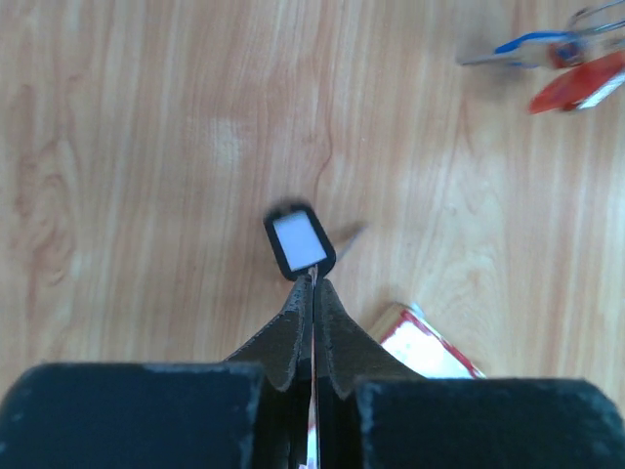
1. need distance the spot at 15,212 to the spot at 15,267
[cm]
2.3 cm
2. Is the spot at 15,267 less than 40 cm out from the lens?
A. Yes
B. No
A. Yes
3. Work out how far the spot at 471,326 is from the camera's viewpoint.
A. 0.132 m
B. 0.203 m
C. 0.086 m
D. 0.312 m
B. 0.203 m
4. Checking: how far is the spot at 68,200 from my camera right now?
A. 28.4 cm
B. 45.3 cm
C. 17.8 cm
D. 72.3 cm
C. 17.8 cm
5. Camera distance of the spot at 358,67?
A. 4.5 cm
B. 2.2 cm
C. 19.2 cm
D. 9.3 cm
C. 19.2 cm
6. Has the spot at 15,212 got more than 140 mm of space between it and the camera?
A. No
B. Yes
B. Yes
